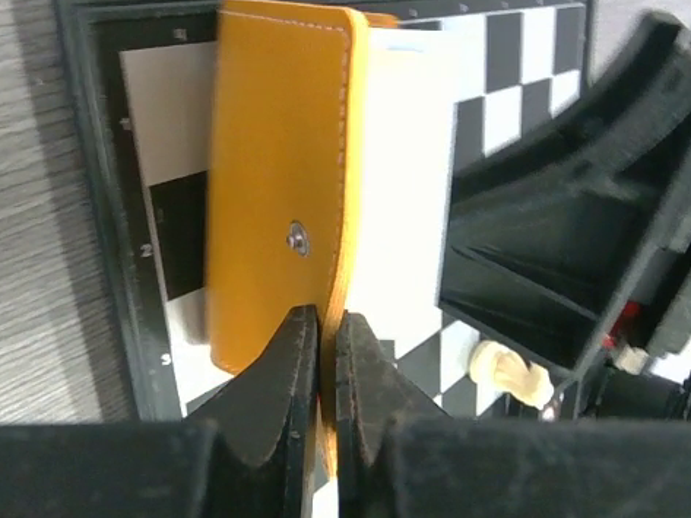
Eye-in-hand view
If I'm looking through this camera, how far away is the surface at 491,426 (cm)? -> 3.5cm
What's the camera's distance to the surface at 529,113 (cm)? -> 32.8cm
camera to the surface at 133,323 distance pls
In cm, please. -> 18.0cm
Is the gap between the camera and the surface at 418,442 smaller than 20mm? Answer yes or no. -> no
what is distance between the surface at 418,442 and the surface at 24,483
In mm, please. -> 22mm
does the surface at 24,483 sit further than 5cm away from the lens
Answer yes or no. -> no
